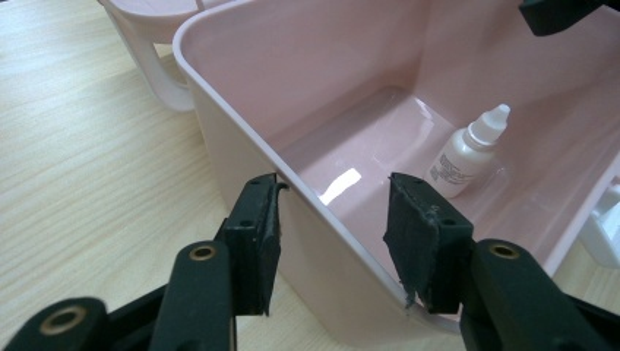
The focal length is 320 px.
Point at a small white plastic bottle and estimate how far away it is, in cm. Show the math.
Location: (464, 157)
Opposite edges: (455, 133), (487, 161)
Apparent size = sqrt((487 - 455)**2 + (161 - 133)**2) = 43 px
Physical size ~ 2.8 cm
Distance = focal length * physical size / apparent size = 320 * 2.8 / 43 = 20.8 cm
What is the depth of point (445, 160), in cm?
23.0
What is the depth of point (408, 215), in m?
0.080
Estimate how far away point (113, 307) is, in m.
0.185
